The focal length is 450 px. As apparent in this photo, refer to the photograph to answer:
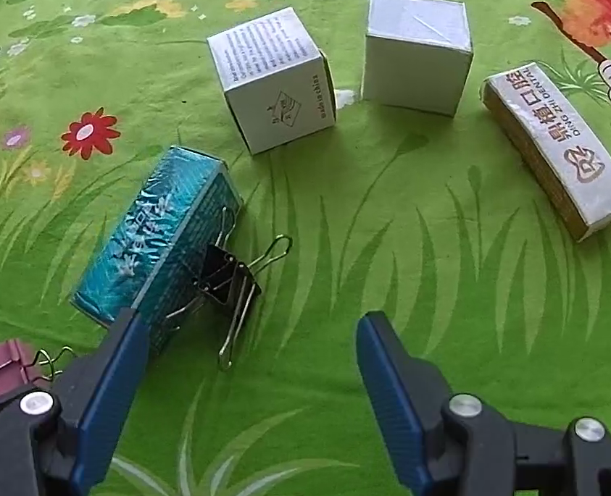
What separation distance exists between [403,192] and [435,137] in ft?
0.107

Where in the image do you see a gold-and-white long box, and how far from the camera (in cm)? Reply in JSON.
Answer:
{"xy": [559, 142], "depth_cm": 15.5}

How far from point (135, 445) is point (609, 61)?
29.4 centimetres

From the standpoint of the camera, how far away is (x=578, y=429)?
7.3cm

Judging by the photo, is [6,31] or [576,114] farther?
[6,31]

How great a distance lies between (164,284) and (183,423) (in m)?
0.051

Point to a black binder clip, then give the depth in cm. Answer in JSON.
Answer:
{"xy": [229, 283], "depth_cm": 13.9}

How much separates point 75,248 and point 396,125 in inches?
6.01

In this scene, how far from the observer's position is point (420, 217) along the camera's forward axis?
16.7 cm

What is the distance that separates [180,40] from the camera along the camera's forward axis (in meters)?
0.234

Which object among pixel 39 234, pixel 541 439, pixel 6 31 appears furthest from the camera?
pixel 6 31

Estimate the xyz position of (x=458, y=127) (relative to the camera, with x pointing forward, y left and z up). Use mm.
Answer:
(183, -68, 51)

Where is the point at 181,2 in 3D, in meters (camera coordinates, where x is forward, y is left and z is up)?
(0.254, 0.080, 0.162)

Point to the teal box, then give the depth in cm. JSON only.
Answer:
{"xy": [156, 247], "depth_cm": 13.9}

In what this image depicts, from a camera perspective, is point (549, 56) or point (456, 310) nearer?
point (456, 310)

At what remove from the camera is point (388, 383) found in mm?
95

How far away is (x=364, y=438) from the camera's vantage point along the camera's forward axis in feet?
0.449

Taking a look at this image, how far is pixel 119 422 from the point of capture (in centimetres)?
9.0

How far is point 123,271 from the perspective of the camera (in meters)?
0.136

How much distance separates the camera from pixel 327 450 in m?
0.137
